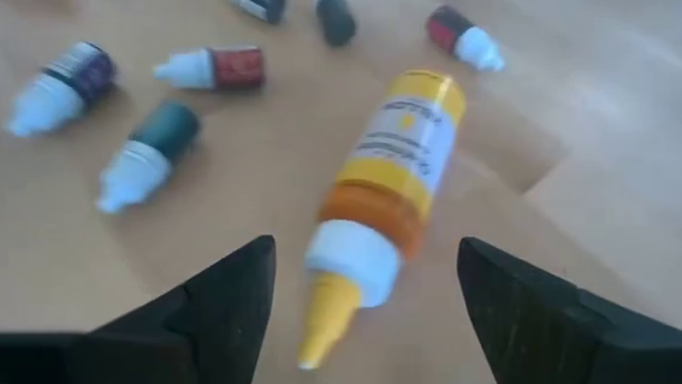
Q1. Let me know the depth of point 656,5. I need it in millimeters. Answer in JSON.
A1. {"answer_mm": 301}

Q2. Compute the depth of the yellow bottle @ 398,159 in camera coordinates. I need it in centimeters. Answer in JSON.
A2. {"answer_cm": 13.3}

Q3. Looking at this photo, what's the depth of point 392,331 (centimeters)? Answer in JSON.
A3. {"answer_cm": 13.2}

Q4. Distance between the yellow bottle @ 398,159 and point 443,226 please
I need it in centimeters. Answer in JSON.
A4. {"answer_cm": 4.3}

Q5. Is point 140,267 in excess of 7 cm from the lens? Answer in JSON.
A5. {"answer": true}

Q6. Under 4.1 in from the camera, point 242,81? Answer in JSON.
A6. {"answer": false}

